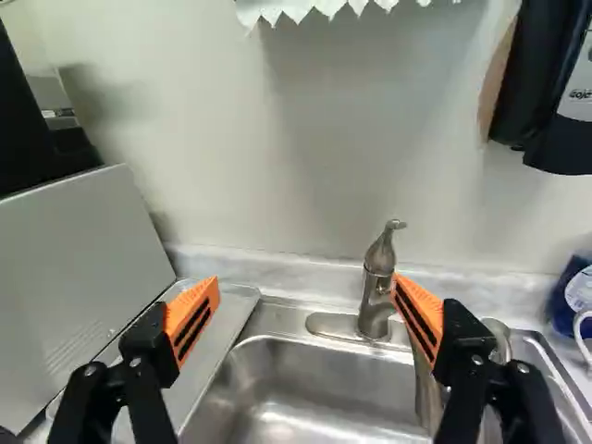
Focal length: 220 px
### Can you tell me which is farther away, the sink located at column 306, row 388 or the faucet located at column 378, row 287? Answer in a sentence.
Checking the sink located at column 306, row 388 against the faucet located at column 378, row 287, the farther from the camera turns out to be the sink.

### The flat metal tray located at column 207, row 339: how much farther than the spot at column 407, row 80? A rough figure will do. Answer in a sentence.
The camera's distance to the flat metal tray located at column 207, row 339 is greater than its distance to the spot at column 407, row 80 by 5 inches.

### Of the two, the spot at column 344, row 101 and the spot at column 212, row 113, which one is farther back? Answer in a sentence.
Of the spot at column 344, row 101 and the spot at column 212, row 113, the one with the larger depth is the spot at column 212, row 113.

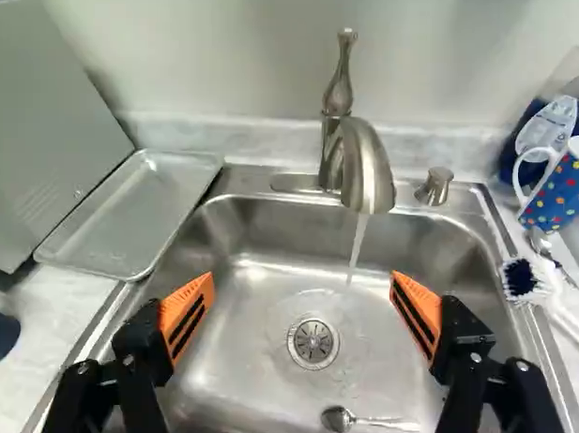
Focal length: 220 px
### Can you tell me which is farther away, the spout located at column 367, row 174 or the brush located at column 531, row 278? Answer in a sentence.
Checking the spout located at column 367, row 174 against the brush located at column 531, row 278, the farther from the camera turns out to be the brush.

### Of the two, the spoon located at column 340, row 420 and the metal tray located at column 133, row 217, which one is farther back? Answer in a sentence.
Of the spoon located at column 340, row 420 and the metal tray located at column 133, row 217, the one with the larger depth is the metal tray.

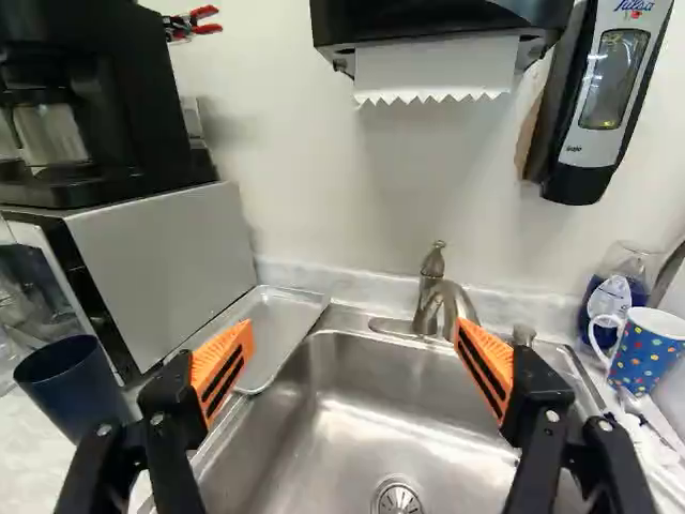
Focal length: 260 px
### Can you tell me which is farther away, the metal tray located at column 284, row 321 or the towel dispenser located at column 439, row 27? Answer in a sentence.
Checking the metal tray located at column 284, row 321 against the towel dispenser located at column 439, row 27, the farther from the camera turns out to be the metal tray.

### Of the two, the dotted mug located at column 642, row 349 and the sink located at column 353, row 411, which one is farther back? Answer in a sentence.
Of the dotted mug located at column 642, row 349 and the sink located at column 353, row 411, the one with the larger depth is the sink.

